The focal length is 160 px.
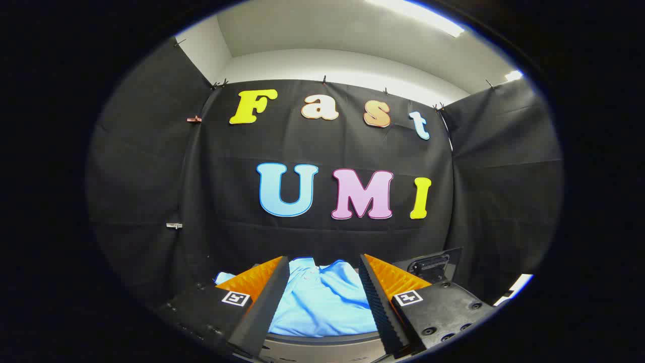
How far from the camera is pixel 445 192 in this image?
3.342 feet

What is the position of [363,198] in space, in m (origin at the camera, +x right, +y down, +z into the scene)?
(0.215, 0.067, 0.919)

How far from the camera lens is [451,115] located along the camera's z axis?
3.347 feet

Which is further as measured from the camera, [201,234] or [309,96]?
[309,96]

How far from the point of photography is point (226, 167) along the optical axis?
2.755 ft

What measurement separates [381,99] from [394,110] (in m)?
0.138

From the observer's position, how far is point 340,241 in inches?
34.24

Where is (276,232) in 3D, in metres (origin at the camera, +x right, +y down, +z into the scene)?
(-0.263, 0.273, 0.837)

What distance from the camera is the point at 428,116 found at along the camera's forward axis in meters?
1.098

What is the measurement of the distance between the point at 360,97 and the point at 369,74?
404mm

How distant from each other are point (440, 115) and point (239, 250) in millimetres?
2017

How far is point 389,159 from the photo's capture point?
0.979 m

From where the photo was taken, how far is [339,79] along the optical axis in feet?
3.371

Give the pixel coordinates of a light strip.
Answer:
(418, 13)

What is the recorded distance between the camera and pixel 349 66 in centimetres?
105.7

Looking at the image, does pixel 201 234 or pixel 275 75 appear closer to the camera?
pixel 201 234

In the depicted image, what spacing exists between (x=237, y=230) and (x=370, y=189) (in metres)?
0.810

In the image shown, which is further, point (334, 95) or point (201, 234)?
point (334, 95)
